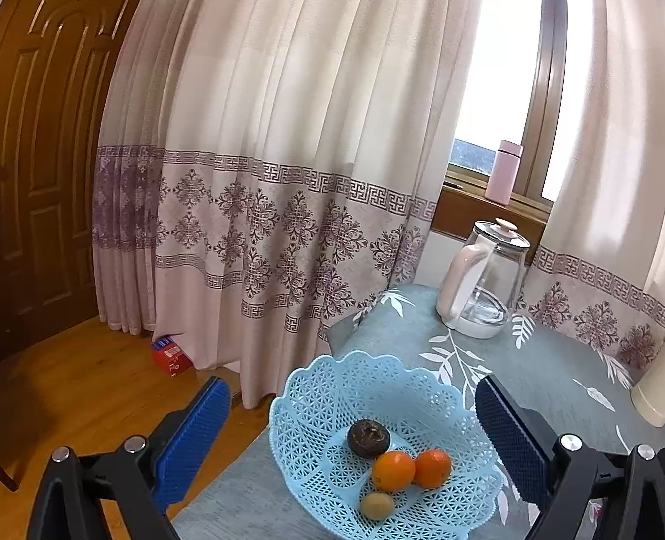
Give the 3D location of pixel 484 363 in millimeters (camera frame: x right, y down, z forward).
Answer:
(241, 147, 428)

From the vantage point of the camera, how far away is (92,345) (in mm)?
1153

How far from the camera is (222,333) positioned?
3.596 feet

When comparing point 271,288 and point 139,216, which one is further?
point 139,216

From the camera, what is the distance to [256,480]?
0.21 meters

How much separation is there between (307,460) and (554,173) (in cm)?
89.6

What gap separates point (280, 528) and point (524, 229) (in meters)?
0.74

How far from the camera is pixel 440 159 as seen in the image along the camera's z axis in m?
0.66

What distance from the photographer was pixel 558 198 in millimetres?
523

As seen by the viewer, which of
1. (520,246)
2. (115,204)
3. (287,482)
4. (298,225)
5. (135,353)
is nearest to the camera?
(287,482)

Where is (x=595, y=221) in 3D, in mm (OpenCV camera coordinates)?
(609, -130, 514)

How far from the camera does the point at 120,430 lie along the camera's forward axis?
81.9 centimetres

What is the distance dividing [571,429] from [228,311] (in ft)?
3.51

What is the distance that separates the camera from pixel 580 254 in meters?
0.55

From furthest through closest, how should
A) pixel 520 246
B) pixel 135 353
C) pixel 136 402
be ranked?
1. pixel 135 353
2. pixel 136 402
3. pixel 520 246

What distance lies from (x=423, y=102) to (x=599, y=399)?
719mm

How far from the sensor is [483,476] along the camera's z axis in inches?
8.28

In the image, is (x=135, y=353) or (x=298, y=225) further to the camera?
(x=135, y=353)

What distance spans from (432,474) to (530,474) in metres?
0.20

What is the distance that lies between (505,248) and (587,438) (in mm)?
343

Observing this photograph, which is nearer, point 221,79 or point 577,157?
point 577,157

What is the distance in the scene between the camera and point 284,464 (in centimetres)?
19.0

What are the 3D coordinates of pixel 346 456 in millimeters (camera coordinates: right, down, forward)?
(11, 174, 249)
